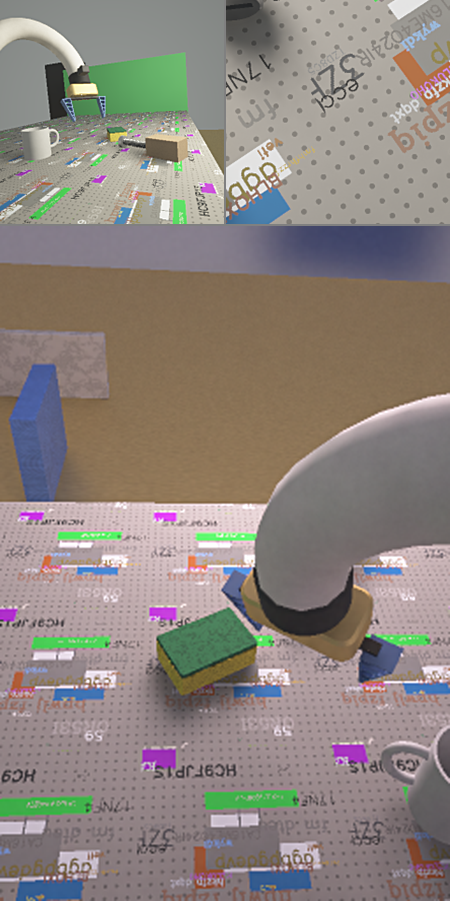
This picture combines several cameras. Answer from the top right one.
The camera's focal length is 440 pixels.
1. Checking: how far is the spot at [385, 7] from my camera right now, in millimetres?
It's 260 mm away.
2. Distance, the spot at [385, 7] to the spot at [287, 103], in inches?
That's roughly 3.2 in.
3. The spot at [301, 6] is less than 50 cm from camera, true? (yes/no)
yes
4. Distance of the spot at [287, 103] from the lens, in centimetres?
Its depth is about 24.9 cm.
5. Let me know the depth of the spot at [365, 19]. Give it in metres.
Somewhere near 0.259 m.
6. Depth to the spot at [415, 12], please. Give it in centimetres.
25.9 cm, roughly.
